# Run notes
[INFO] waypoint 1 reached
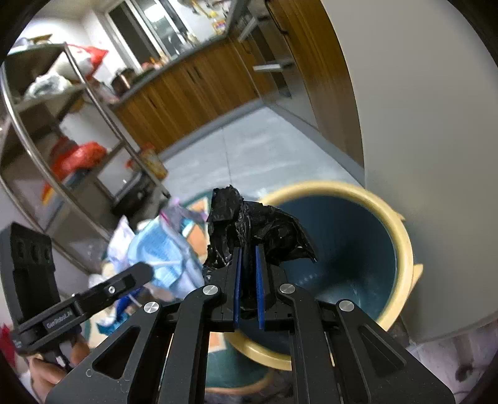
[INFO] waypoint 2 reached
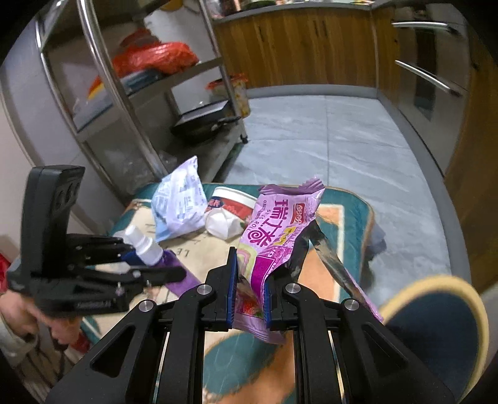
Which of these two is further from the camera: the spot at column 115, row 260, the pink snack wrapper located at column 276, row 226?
That would be the spot at column 115, row 260.
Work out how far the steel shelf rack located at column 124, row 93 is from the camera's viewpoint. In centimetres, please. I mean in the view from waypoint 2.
About 29.2cm from the camera.
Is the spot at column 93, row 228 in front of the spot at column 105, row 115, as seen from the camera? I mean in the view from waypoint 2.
Nope
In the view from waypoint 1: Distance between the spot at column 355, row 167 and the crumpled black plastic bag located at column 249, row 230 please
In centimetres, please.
Estimated: 53.7cm.
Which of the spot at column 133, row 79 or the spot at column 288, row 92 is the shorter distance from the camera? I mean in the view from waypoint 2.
Looks like the spot at column 133, row 79.
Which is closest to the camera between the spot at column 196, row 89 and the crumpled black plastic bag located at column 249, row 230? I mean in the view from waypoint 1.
The crumpled black plastic bag located at column 249, row 230, it seems.
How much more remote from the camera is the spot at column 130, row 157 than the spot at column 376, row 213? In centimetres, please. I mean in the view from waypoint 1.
My estimate is 115.3cm.
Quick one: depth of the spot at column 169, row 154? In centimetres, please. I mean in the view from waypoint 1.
Looks like 170.1cm.
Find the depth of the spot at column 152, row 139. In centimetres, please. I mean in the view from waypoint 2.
Somewhere near 80.7cm.
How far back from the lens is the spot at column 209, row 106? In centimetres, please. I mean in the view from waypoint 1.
I'd estimate 150.1cm.
